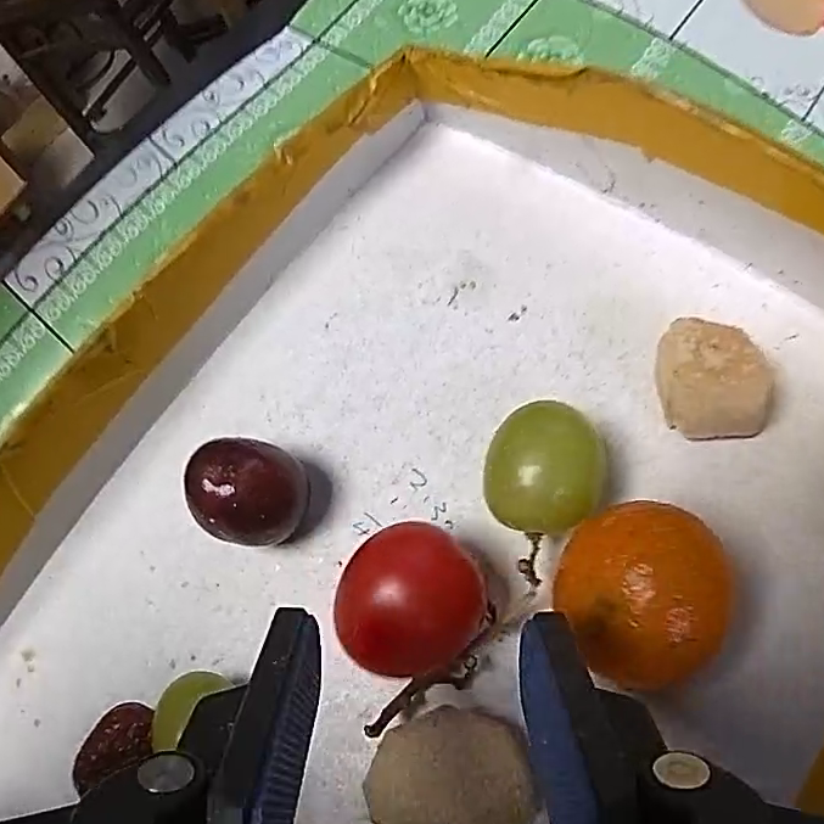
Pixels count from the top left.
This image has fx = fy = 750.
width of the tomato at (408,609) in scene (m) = 0.032
